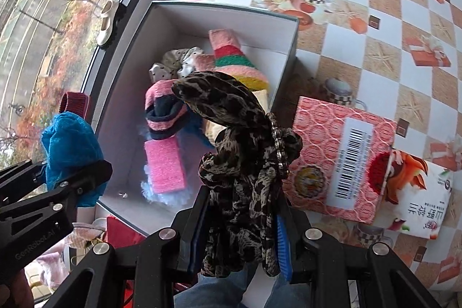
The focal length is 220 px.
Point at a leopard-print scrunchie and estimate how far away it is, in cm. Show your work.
Position in the image: (240, 176)
Endpoints: (201, 179), (277, 167)
Size in pixels = √((277 - 201)² + (179 - 167)²) = 77 px
Actual size ≈ 3.6 cm
Distance = focal length · actual size / size in pixels = 220 · 3.6 / 77 = 10.3 cm
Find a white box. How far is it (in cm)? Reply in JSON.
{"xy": [267, 36], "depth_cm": 27.2}
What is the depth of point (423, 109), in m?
0.255
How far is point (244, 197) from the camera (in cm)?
10.3
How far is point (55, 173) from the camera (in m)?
0.123
